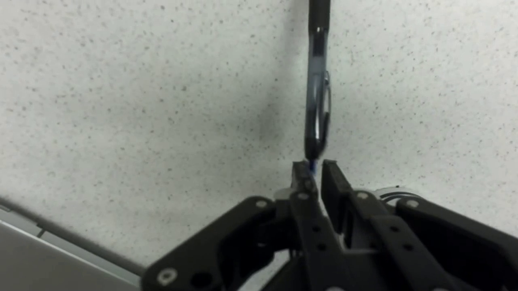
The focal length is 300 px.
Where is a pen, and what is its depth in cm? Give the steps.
Pixel: (317, 101)
Edge pixels: (307, 85), (329, 85)
Size in the image = 329 - 307 = 22 px
Physical size ≈ 1.3 cm
Distance from the camera = focal length · physical size / size in the image = 300 · 1.3 / 22 = 17.7 cm
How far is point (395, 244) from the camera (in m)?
0.09
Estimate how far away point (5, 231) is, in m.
0.20
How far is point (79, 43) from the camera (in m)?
0.17
